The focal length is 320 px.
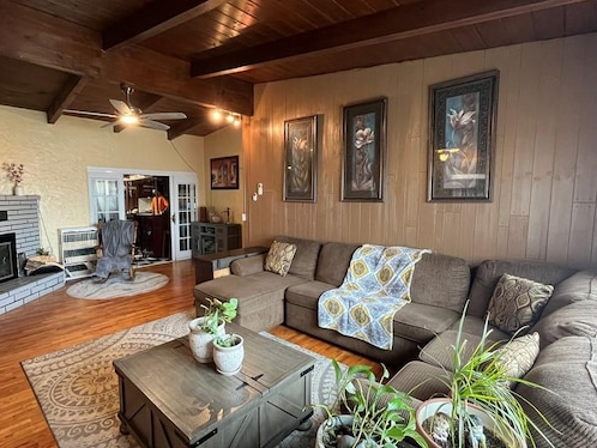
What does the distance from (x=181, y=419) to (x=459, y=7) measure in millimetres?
2918

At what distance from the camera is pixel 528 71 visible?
280 cm

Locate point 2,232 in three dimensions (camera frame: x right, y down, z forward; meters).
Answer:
(-4.05, 0.12, 4.08)

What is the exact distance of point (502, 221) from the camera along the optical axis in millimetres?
2969

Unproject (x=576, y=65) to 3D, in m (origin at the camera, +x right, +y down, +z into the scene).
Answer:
(2.05, -1.18, 2.63)

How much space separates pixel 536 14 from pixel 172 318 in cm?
412

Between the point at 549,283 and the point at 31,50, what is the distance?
441 centimetres

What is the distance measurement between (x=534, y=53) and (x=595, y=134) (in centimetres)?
78

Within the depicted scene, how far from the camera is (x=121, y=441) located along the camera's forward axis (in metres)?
1.77

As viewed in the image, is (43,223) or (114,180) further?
(114,180)

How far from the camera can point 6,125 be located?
14.5 ft

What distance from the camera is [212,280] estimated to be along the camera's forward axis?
355 centimetres

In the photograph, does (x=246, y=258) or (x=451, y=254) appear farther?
(x=246, y=258)

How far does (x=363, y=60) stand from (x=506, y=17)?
1299mm

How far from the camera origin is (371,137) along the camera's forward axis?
3601 millimetres

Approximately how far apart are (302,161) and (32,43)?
9.27ft

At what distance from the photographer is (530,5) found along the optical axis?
208 centimetres

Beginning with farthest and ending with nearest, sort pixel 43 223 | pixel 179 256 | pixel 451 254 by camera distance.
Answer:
1. pixel 179 256
2. pixel 43 223
3. pixel 451 254

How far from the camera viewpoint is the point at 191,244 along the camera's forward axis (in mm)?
7117

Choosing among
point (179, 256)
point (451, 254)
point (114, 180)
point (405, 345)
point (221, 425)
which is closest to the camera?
point (221, 425)

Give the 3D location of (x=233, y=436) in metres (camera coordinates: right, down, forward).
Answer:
(-0.32, 1.01, 1.50)

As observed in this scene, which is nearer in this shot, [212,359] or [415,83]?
[212,359]

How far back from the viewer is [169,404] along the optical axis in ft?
4.82
